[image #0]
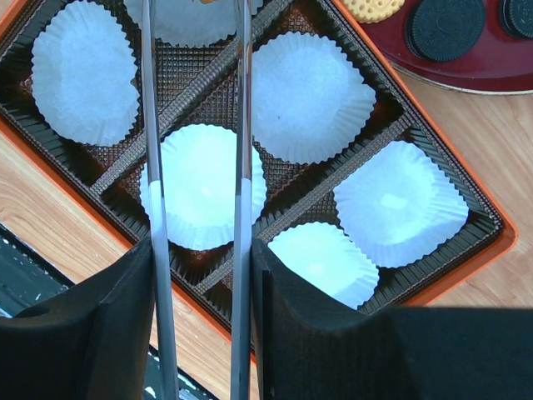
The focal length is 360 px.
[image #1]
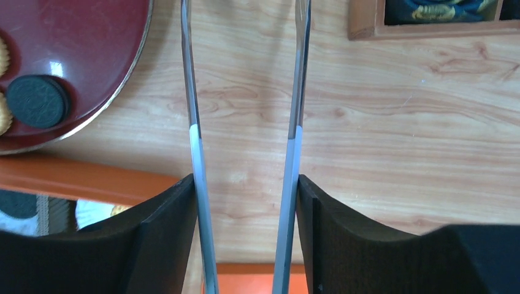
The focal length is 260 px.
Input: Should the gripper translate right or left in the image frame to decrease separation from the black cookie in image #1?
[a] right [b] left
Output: [b] left
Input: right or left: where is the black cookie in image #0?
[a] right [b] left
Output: [a] right
